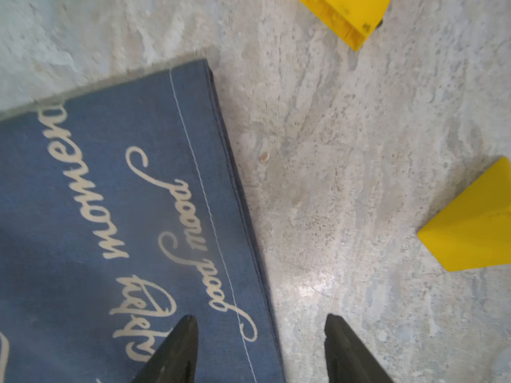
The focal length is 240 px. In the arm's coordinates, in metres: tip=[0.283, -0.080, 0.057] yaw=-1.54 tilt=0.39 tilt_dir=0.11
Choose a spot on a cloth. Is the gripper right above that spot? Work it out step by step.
Cloth: at (89, 233)
Going straight down, the gripper lands at: (267, 271)
Error right in the picture ~ -0.100 m
Error up in the picture ~ 0.019 m
Picture right, in the arm's axes = (cos(yaw), sin(yaw)) = (cos(-1.54), sin(-1.54)) = (0.031, -1.000)
Picture up, in the arm's axes = (-sin(yaw), cos(yaw)) = (1.000, 0.031)
Move = error right * picture right + error up * picture up = -0.100 * (0.031, -1.000) + 0.019 * (1.000, 0.031) = (0.016, 0.101) m
New position = tip + move = (0.283, -0.080) + (0.016, 0.101) = (0.299, 0.021) m
Distance to move = sqrt(0.016**2 + 0.101**2) = 0.102 m
Lined up (within 0.02 m)? 0.102 >= 0.02, so no
